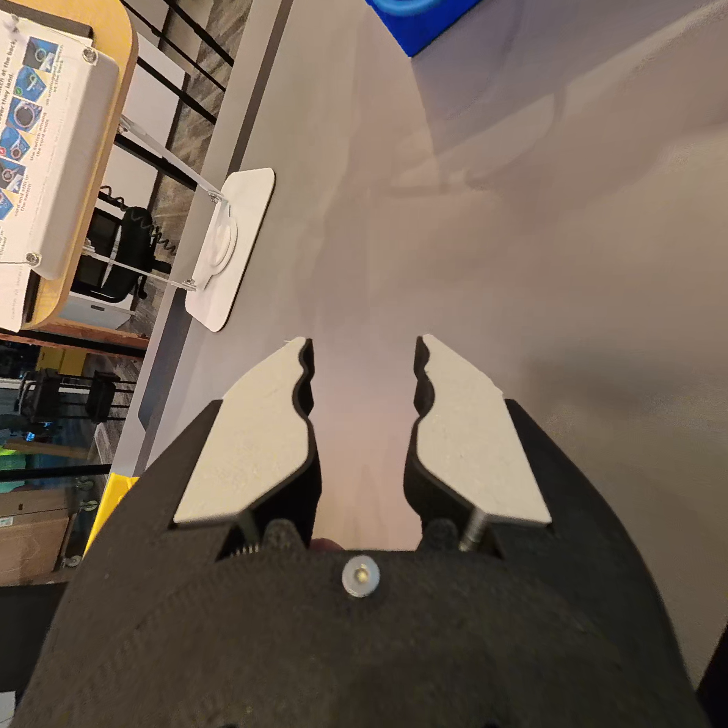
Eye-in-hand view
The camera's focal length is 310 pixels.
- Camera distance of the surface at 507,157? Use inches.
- I'd estimate 7.6 in.
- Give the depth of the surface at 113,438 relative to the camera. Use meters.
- Around 3.109 m.
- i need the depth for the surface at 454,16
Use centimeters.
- It's about 23.4 cm away.
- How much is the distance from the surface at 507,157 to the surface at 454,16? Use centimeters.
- That's roughly 14.5 cm.
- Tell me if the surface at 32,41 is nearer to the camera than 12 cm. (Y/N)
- N.
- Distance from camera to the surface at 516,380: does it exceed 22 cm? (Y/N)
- N.
